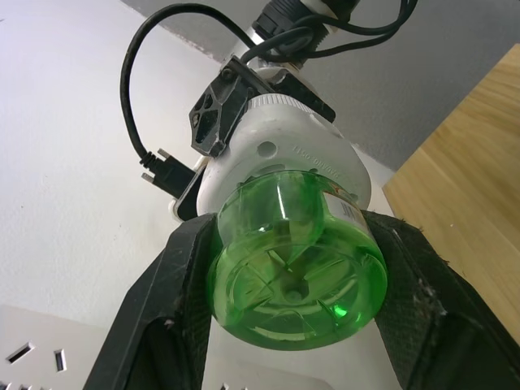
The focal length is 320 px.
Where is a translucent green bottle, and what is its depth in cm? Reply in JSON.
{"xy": [296, 276], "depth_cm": 7.3}
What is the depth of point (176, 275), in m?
0.06
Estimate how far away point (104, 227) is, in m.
0.23
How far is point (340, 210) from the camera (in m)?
0.07
